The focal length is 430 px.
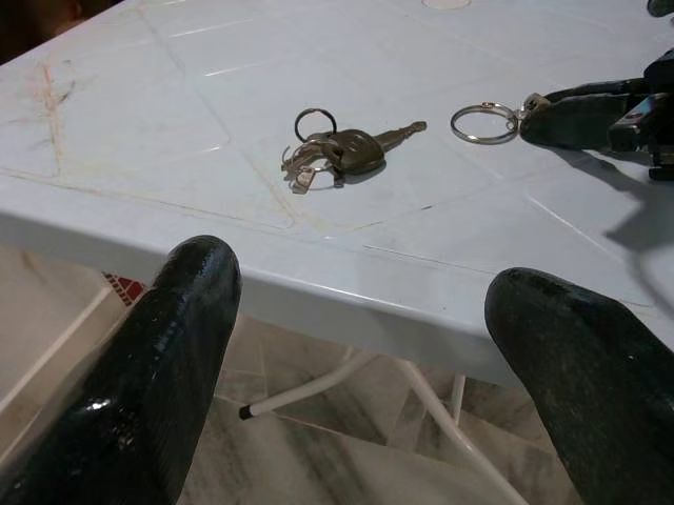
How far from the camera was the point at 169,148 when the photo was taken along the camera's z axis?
277mm

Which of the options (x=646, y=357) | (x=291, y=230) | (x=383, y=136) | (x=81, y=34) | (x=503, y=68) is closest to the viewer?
(x=646, y=357)

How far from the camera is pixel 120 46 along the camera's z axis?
1.327ft

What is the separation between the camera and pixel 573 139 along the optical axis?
244mm

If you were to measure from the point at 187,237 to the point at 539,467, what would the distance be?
83.1cm

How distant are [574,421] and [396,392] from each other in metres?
0.869

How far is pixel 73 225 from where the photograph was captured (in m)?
0.233

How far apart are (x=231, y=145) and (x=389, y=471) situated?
0.751 meters

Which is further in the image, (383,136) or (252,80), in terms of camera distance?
(252,80)

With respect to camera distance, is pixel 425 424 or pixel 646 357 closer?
pixel 646 357

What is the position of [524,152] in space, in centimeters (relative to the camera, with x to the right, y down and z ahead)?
(10.8, -5.8, 25.3)

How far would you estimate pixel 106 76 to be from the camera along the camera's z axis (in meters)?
0.361

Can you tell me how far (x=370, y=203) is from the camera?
0.228m

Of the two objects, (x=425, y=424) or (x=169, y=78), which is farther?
(x=425, y=424)

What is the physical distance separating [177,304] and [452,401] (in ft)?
2.553

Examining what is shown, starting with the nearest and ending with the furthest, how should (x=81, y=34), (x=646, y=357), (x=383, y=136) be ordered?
(x=646, y=357) → (x=383, y=136) → (x=81, y=34)

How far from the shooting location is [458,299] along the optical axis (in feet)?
0.609

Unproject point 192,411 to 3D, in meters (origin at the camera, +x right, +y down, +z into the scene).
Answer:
(-0.025, 0.028, 0.073)

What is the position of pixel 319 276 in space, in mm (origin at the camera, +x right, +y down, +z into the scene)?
(-10, 12, 198)

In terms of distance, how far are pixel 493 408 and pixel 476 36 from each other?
72.3 centimetres

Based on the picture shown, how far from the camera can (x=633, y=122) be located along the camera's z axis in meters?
0.190

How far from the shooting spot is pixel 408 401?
88.5 centimetres

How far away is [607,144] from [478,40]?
0.178 meters
